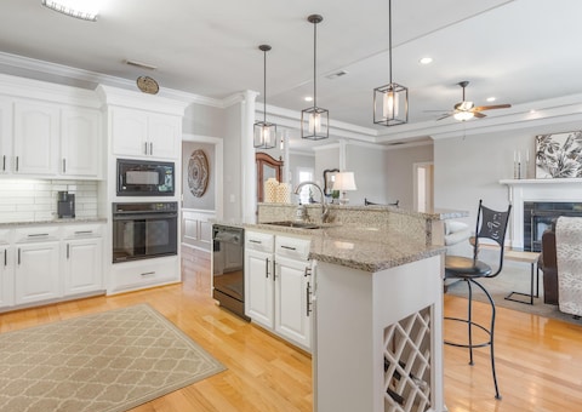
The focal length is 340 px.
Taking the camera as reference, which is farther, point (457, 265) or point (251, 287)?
point (251, 287)

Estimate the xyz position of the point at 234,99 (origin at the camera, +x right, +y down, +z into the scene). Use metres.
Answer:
(-0.85, -1.62, 5.13)

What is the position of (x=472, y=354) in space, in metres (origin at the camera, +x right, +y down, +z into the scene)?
(1.33, 1.08, 2.46)

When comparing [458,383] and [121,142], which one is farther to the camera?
[121,142]

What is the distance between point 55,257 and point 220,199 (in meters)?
2.36

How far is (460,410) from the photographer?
188 centimetres

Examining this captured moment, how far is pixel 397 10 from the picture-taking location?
279cm

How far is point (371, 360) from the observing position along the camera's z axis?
1311 millimetres

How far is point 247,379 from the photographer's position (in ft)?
7.37

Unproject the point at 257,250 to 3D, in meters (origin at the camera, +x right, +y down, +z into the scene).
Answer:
(-0.28, 0.38, 2.96)

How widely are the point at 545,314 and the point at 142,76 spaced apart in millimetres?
5221

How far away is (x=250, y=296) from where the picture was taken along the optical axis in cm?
308

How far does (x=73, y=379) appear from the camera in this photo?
2.25 metres

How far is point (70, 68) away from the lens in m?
4.10

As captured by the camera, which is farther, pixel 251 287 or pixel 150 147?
pixel 150 147

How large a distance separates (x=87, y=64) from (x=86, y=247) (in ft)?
7.01

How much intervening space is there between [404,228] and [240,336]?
1673 mm

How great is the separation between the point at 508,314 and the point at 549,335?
460 millimetres

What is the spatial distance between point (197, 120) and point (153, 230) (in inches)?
74.7

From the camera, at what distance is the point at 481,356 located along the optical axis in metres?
2.45

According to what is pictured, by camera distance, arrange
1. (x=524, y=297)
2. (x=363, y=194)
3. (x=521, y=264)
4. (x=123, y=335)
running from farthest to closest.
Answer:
(x=363, y=194) → (x=521, y=264) → (x=524, y=297) → (x=123, y=335)

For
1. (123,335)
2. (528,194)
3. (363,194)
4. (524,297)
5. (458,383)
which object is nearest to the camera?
(458,383)

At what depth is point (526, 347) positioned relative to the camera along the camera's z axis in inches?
102
